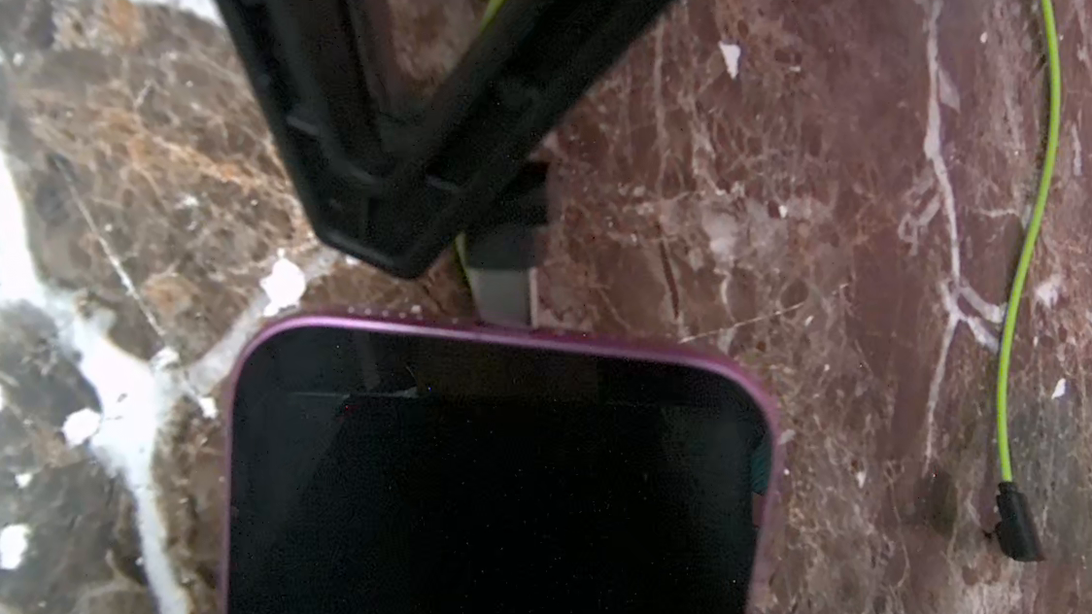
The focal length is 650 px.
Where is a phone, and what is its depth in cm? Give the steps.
Location: (494, 531)
Endpoints: (222, 583), (744, 605)
Apparent size = sqrt((744 - 222)^2 + (605 - 583)^2) = 522 px
Actual size: about 6.9 cm
Distance from the camera = focal length * actual size / apparent size = 650 * 6.9 / 522 = 8.6 cm
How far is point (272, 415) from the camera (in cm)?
8.4
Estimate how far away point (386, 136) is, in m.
0.074
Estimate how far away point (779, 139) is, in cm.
16.7
